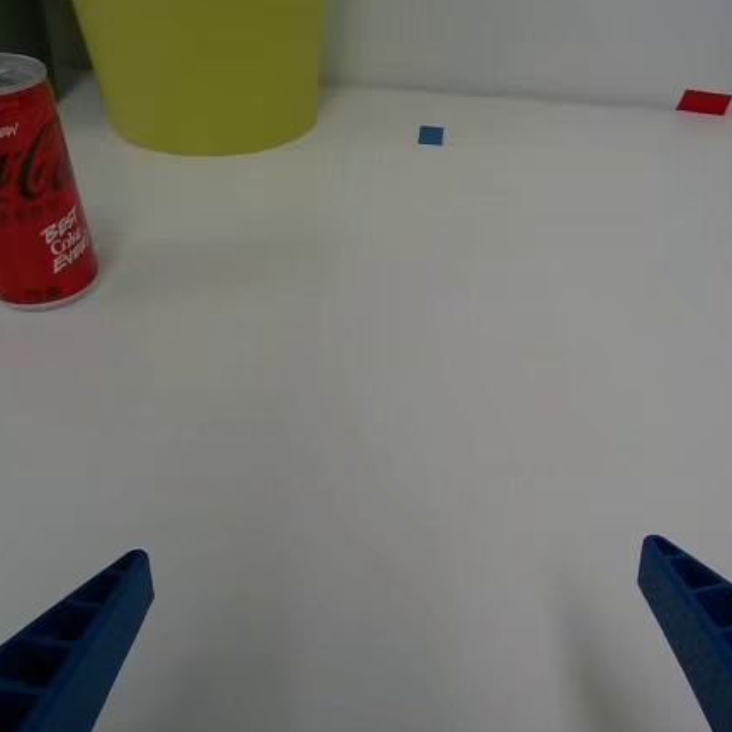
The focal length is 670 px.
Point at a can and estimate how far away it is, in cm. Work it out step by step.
Pixel: (41, 238)
Opposite edges: (45, 67), (45, 308)
Size in pixels = 308 - 67 = 241 px
Real size ≈ 10.7 cm
Distance = focal length · real size / size in pixels = 670 · 10.7 / 241 = 29.7 cm
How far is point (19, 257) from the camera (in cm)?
29.6
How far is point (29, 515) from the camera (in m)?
0.231
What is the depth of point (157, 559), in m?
0.221
